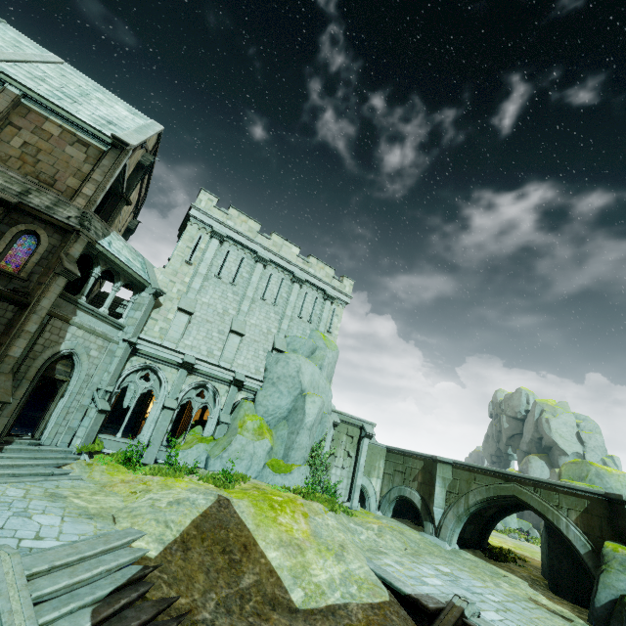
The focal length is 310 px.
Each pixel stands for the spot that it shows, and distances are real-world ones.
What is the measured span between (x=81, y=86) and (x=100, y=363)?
16.3m

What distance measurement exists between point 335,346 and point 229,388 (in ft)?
28.3

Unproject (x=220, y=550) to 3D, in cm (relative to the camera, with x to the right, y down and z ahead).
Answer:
(-295, 756, 998)

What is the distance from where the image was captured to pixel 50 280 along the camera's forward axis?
12422 mm

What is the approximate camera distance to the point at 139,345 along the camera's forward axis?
16922 millimetres

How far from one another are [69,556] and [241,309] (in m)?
15.1

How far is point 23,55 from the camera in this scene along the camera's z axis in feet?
53.2

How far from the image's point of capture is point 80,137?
15.3 metres

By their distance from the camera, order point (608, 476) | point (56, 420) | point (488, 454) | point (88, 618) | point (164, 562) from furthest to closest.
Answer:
point (488, 454), point (608, 476), point (56, 420), point (164, 562), point (88, 618)

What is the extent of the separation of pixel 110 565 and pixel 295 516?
7.67 metres

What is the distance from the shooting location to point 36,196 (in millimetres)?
13438

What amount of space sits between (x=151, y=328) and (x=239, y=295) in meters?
5.84

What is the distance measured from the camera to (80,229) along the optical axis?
1323 cm

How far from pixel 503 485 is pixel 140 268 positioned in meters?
23.8

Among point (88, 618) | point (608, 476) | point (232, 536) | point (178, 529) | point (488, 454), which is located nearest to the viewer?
point (88, 618)

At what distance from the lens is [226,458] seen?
55.5 feet

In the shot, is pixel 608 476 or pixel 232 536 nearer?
pixel 232 536

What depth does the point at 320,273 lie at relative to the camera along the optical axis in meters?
25.3

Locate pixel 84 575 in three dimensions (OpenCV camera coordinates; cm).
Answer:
(-488, 561, 668)

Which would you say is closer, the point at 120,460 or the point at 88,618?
the point at 88,618

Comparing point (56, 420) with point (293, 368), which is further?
point (293, 368)

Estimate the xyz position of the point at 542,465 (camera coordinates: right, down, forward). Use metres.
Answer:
(31.67, 21.00, 43.22)

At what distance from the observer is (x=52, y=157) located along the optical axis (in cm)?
1452
